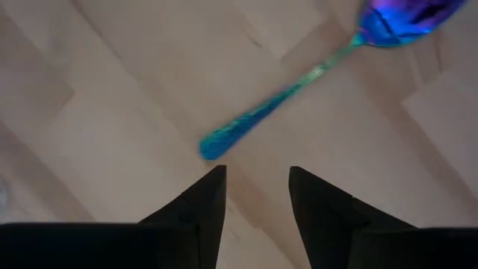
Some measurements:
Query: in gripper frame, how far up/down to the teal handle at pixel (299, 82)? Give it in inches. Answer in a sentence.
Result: Go 1.3 inches up.
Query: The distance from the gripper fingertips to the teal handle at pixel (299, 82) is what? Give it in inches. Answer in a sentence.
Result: The gap is 3.6 inches.
